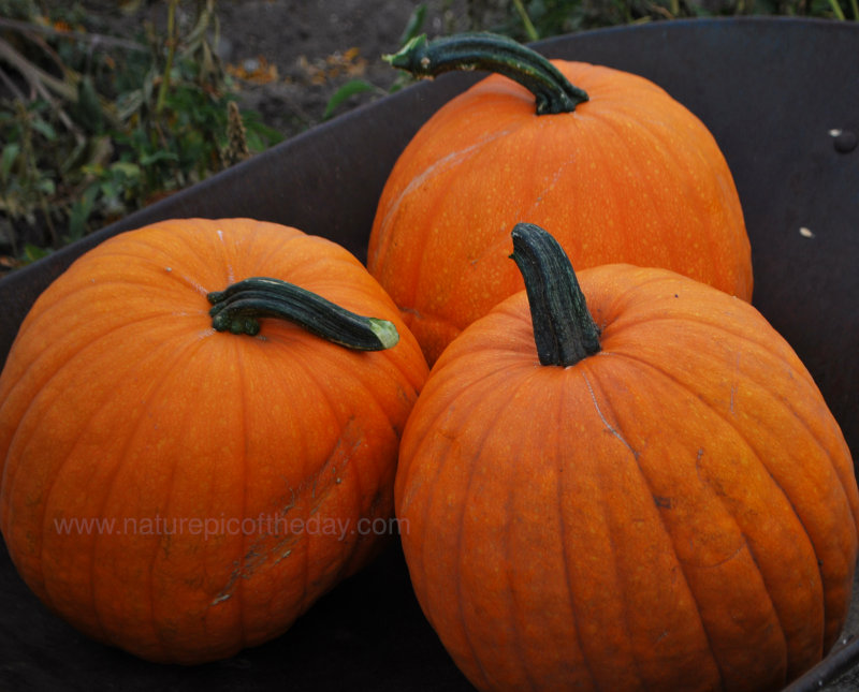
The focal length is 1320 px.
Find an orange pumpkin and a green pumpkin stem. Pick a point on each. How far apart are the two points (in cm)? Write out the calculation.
Orange pumpkin: pixel (551, 182), depth: about 94.2 cm
Green pumpkin stem: pixel (492, 60), depth: about 97.9 cm
Offset in the image plane: about 10.4 cm
Depth offset = 97.9 - 94.2 = 3.7 cm
Distance = sqrt(offset in the image plane^2 + depth offset^2) = sqrt(10.4^2 + 3.7^2) = 11.0 cm
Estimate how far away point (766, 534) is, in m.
0.735
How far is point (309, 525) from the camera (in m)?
0.837
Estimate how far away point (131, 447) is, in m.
0.811
